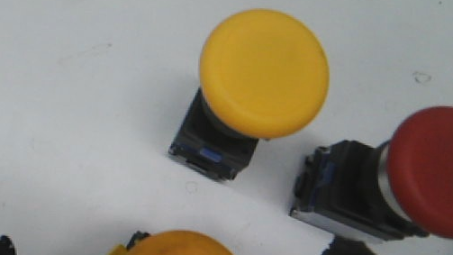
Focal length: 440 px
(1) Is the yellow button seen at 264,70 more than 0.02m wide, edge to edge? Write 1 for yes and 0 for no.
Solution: 1
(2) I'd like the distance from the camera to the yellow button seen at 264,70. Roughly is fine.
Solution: It's 0.13m away.
